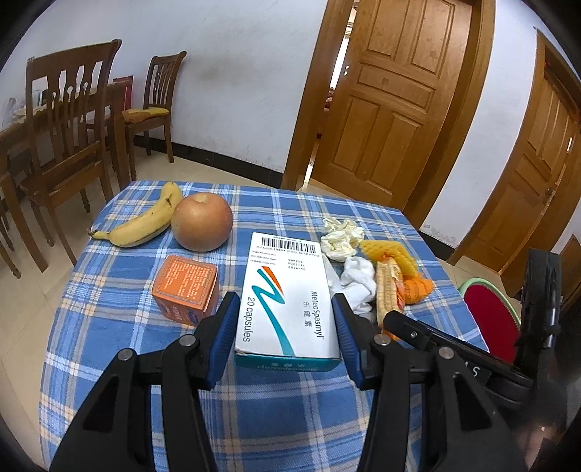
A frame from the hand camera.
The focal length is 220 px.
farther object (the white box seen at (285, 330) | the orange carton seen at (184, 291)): orange carton
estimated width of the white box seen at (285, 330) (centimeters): 4.7
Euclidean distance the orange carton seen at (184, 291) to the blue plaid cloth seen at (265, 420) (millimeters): 123
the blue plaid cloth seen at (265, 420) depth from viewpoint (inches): 5.2
